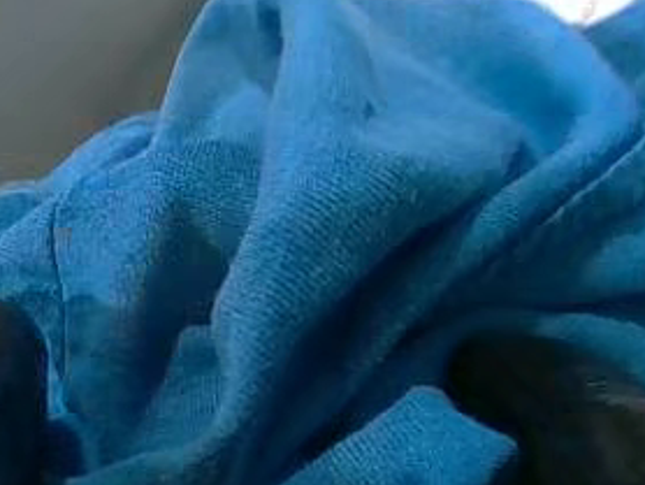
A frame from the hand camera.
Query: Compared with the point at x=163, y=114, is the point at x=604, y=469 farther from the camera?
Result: no
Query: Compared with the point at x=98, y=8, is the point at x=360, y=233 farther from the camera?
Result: no
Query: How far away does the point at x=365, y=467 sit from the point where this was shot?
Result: ~81 millimetres
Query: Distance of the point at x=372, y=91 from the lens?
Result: ~98 millimetres
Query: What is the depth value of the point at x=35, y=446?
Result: ~89 millimetres
